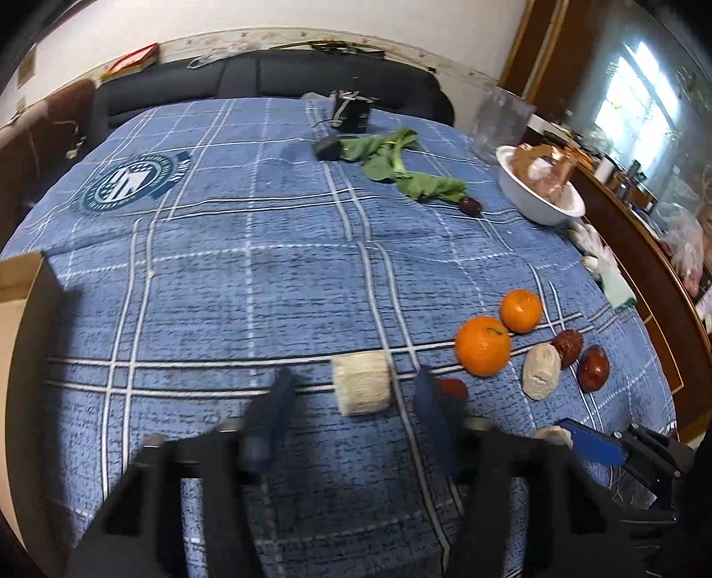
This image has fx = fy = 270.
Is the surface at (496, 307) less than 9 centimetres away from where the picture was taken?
Nope
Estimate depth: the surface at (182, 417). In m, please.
Looks like 0.101 metres.
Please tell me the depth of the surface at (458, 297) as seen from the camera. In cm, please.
Approximately 18.0 centimetres.
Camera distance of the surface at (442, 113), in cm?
Approximately 101.2 centimetres.
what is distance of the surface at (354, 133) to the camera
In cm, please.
34.7 centimetres, roughly.
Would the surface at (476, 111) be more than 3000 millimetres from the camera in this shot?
Nope
